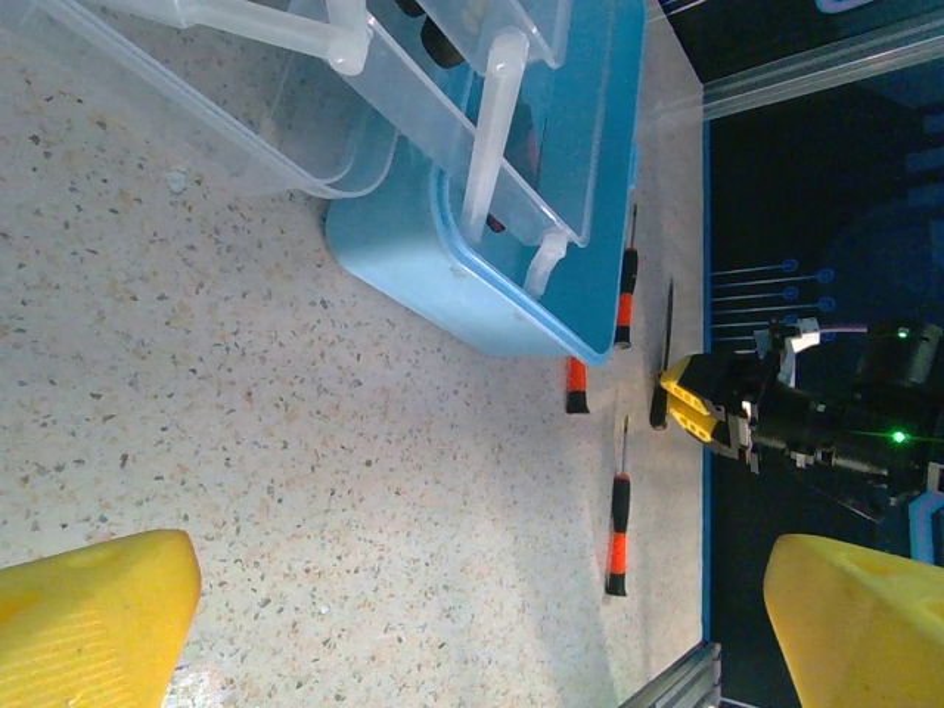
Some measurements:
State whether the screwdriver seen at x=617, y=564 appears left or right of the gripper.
Right.

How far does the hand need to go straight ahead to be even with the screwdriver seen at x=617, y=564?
Approximately 26.2 centimeters.

